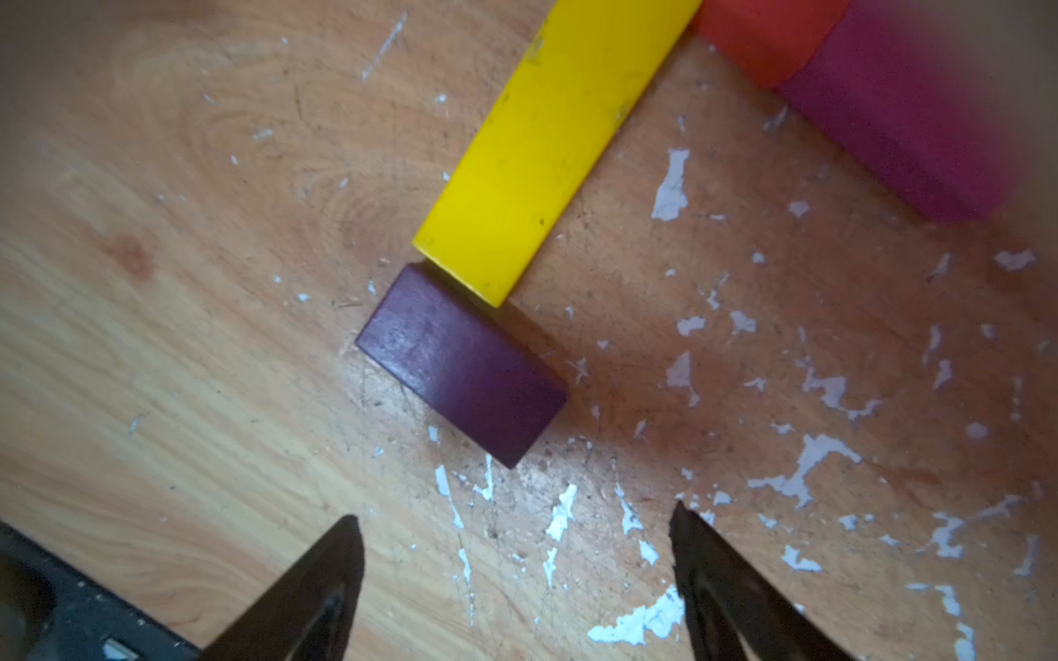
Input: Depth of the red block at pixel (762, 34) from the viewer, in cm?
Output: ~9.3 cm
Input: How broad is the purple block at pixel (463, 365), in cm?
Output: ~3.1 cm
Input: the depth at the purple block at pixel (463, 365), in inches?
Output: ~4.3 in
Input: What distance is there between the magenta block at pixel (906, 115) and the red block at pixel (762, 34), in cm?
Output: ~4.1 cm
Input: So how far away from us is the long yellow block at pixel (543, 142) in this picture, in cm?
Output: ~10.0 cm
